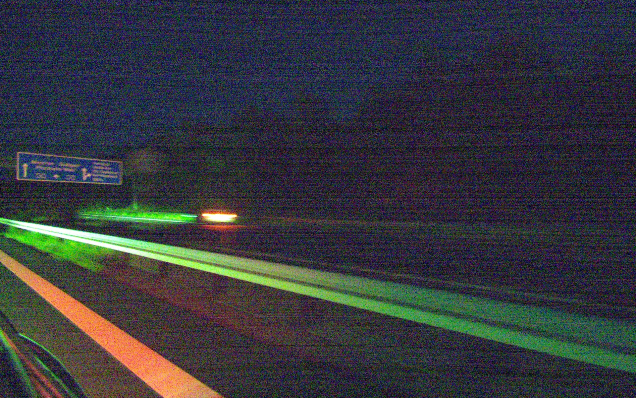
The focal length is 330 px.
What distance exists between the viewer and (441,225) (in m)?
21.6

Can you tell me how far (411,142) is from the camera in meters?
26.5

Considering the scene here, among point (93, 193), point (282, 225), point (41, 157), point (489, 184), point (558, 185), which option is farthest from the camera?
point (93, 193)

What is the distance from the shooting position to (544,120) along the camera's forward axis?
70.3ft

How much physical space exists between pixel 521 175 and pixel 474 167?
10.4ft

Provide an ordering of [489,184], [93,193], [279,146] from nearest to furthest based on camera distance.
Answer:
[489,184] < [279,146] < [93,193]

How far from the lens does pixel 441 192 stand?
85.1ft

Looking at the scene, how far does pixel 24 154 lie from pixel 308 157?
45070 mm

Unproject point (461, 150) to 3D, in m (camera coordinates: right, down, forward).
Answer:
(10.54, -3.26, 23.51)

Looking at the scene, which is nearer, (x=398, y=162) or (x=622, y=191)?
(x=622, y=191)

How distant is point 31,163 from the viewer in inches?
1969

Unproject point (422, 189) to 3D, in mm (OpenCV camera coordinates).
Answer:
(8964, -671, 27130)

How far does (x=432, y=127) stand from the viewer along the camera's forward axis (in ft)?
84.0

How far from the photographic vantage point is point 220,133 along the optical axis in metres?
44.2

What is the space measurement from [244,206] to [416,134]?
24.6 m

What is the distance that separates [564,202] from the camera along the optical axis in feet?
68.6

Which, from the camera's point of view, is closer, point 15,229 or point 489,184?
point 15,229

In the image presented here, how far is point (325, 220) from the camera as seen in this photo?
2812 cm

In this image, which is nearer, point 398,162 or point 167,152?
point 398,162

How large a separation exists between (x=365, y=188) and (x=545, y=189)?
44.3ft

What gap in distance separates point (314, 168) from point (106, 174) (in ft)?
141

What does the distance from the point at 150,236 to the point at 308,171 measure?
25.5 meters

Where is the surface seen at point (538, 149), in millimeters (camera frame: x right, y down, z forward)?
(15588, -3233, 22842)
